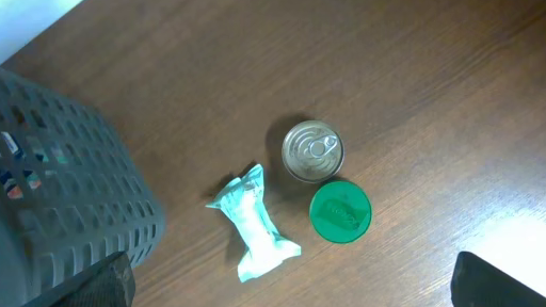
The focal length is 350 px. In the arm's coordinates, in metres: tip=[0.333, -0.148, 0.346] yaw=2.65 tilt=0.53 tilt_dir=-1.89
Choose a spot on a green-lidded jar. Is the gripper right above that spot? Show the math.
Green-lidded jar: pixel (341, 211)
Where the gripper would land: (321, 199)
Gap right in the image: about 0.021 m
Gap up in the image: about -0.011 m
Image right, in the arm's axes = (cos(yaw), sin(yaw)) = (cos(2.65), sin(2.65)) = (-0.882, 0.472)
Image up, in the arm's axes = (-sin(yaw), cos(yaw)) = (-0.472, -0.882)
Move = gap right * image right + gap up * image up = 0.021 * (-0.882, 0.472) + (-0.011) * (-0.472, -0.882) = (-0.013, 0.020) m
Target = tip + move = (0.333, -0.148) + (-0.013, 0.020) = (0.320, -0.128) m
Distance to move = sqrt((-0.013)^2 + 0.020^2) = 0.024 m
Lined up (within 0.02 m)? 0.024 >= 0.02, so no
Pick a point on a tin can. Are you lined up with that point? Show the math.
Tin can: pixel (312, 150)
Where the gripper would land: (321, 199)
Gap right in the image: about -0.012 m
Gap up in the image: about 0.056 m
Image right, in the arm's axes = (cos(yaw), sin(yaw)) = (cos(2.65), sin(2.65)) = (-0.882, 0.472)
Image up, in the arm's axes = (-sin(yaw), cos(yaw)) = (-0.472, -0.882)
Move = gap right * image right + gap up * image up = -0.012 * (-0.882, 0.472) + 0.056 * (-0.472, -0.882) = (-0.016, -0.055) m
Target = tip + move = (0.333, -0.148) + (-0.016, -0.055) = (0.317, -0.203) m
Distance to move = sqrt((-0.016)^2 + (-0.055)^2) = 0.057 m
Lined up (within 0.02 m)? 0.057 >= 0.02, so no
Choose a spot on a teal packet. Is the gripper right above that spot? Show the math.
Teal packet: pixel (239, 203)
Where the gripper would land: (321, 199)
Gap right in the image: about -0.101 m
Gap up in the image: about -0.008 m
Image right, in the arm's axes = (cos(yaw), sin(yaw)) = (cos(2.65), sin(2.65)) = (-0.882, 0.472)
Image up, in the arm's axes = (-sin(yaw), cos(yaw)) = (-0.472, -0.882)
Move = gap right * image right + gap up * image up = -0.101 * (-0.882, 0.472) + (-0.008) * (-0.472, -0.882) = (0.093, -0.041) m
Target = tip + move = (0.333, -0.148) + (0.093, -0.041) = (0.426, -0.189) m
Distance to move = sqrt(0.093^2 + (-0.041)^2) = 0.102 m
Lined up (within 0.02 m)? 0.102 >= 0.02, so no
